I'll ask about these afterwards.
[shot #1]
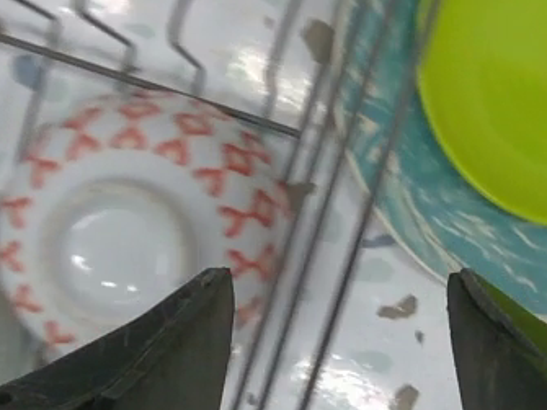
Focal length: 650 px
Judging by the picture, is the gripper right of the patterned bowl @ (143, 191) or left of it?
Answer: right
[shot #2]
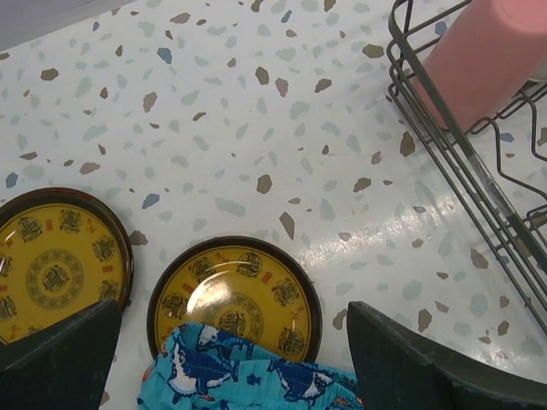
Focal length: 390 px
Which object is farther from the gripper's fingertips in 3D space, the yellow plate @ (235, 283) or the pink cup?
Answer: the pink cup
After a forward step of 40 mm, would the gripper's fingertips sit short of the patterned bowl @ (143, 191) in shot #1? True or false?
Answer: true
